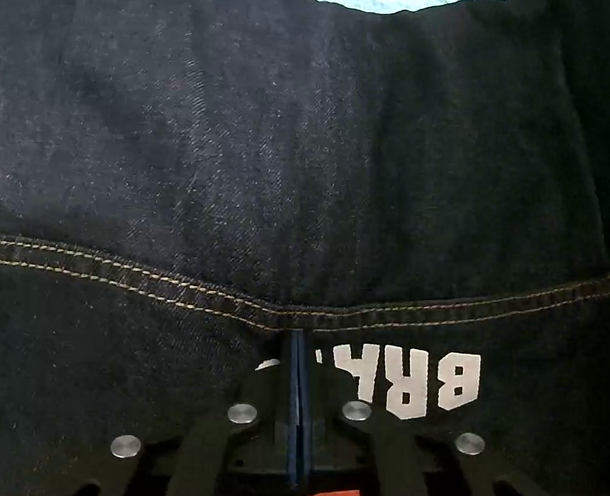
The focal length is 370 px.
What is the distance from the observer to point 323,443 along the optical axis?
0.068 metres

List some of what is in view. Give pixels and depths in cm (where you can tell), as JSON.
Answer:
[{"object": "denim garment", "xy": [229, 147]}, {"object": "white lettering", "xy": [420, 381], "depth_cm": 11.9}]

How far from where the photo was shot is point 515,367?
4.79 inches

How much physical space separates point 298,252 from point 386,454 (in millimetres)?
79

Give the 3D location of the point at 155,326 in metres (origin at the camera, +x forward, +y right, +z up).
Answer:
(0.103, -0.045, -0.024)

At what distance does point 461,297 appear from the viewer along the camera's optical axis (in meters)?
0.127

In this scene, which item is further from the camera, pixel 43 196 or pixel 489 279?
pixel 489 279

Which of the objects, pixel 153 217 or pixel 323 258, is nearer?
pixel 153 217

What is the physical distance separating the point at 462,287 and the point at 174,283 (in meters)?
0.101

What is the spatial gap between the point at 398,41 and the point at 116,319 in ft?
0.594

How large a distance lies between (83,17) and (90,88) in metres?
0.037

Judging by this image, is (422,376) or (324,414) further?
(422,376)

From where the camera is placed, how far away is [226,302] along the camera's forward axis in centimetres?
11.4

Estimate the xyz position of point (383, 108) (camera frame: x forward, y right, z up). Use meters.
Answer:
(0.154, 0.036, 0.063)

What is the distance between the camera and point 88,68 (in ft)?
0.333

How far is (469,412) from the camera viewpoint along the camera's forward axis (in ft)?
0.389

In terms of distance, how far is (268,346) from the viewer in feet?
0.390

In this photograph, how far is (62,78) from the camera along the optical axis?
9.9cm
